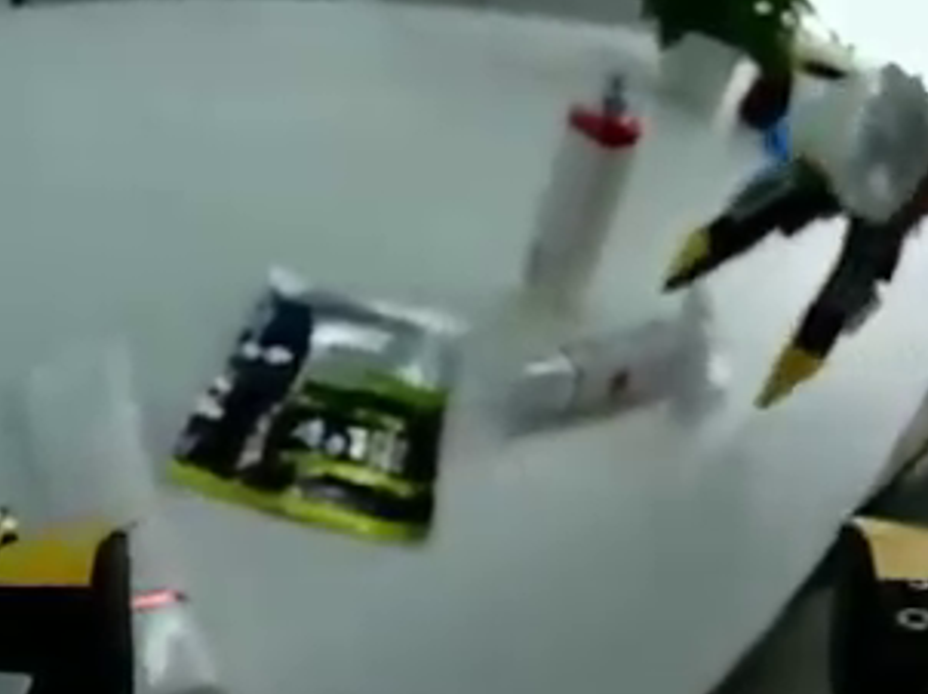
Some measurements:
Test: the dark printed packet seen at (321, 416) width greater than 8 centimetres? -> yes
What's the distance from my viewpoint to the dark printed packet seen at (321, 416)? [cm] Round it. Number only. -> 29
